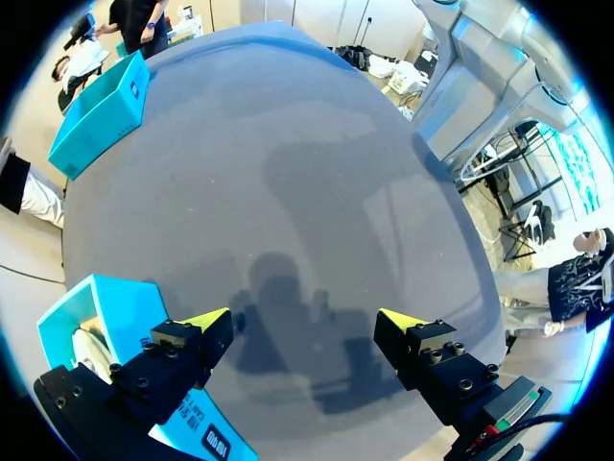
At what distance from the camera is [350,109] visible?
15.68 inches

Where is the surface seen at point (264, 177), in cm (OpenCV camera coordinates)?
(-6.9, -9.7, 32.5)

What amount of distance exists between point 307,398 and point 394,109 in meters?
0.65

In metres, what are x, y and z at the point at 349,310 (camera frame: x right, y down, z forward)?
(0.066, 0.113, 0.284)

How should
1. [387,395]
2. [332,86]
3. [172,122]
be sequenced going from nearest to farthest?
[387,395] → [172,122] → [332,86]

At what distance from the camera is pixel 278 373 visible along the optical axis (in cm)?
24.8

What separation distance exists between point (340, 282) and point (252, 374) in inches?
7.63

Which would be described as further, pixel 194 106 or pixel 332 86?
pixel 332 86

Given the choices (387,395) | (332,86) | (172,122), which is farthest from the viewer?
(332,86)

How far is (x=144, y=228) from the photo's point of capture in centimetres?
27.6

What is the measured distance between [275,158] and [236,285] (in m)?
0.22

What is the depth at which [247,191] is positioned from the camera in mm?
315

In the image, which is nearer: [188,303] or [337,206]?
[188,303]

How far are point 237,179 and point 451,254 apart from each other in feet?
1.41

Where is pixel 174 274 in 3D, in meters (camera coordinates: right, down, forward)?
(-0.205, 0.061, 0.266)

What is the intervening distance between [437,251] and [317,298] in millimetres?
249

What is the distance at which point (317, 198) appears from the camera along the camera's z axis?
0.33 m

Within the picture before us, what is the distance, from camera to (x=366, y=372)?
260 millimetres

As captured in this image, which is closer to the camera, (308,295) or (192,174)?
(308,295)

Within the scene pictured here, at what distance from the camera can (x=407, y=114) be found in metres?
0.97

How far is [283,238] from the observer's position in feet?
0.99

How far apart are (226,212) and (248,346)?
0.21 meters

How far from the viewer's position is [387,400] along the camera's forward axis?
24.6 cm
